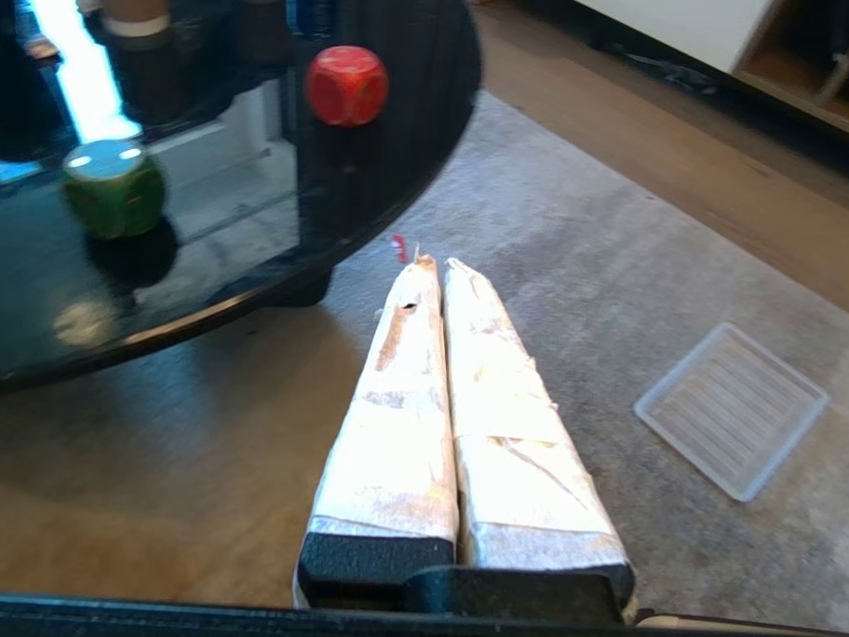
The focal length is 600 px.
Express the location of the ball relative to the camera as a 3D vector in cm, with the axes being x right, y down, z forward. (-2.8, -18.4, 46.9)
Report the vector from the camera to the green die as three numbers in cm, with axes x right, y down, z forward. (-16.7, -7.6, 37.3)
